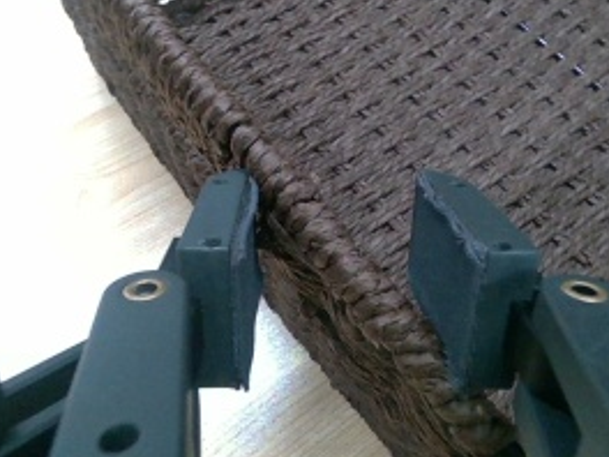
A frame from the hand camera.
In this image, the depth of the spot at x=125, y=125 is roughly 9.4 inches.
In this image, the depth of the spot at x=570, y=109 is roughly 8.8 inches.
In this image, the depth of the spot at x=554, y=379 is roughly 2.8 inches.
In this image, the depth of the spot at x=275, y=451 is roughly 7.3 inches.
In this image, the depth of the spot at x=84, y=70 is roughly 9.9 inches.
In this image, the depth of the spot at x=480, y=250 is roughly 3.1 inches.
